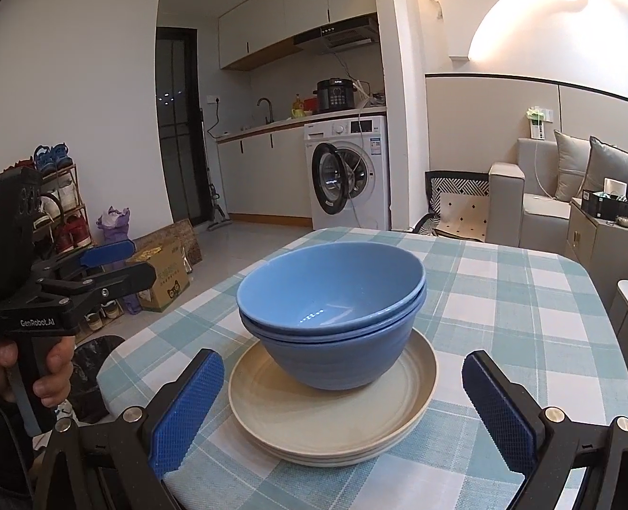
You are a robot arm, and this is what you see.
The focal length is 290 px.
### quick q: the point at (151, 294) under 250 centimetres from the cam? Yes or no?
yes

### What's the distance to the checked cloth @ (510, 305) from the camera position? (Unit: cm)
35.2 centimetres

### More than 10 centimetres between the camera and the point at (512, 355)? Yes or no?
yes

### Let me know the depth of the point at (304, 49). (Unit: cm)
208.6 centimetres

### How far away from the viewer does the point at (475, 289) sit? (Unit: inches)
16.3 inches

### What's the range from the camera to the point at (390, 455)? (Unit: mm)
191 millimetres

